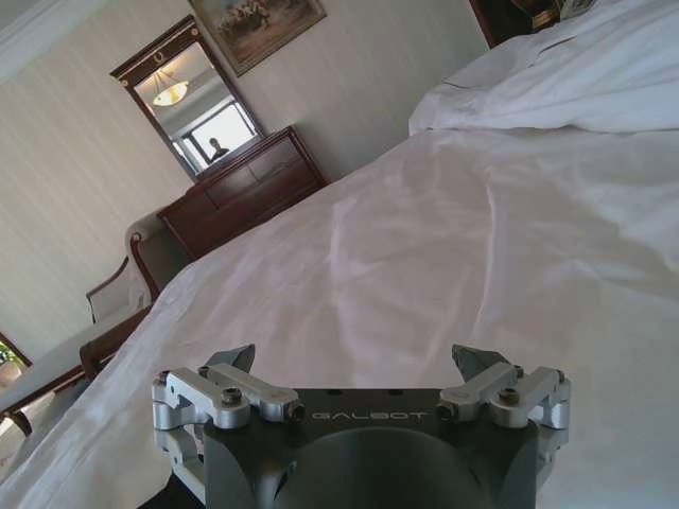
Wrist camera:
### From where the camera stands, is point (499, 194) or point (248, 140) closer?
point (499, 194)

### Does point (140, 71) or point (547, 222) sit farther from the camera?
point (140, 71)

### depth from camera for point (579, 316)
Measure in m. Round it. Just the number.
0.3

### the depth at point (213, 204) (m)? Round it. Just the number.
3.0

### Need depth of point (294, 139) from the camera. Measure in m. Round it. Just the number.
2.9

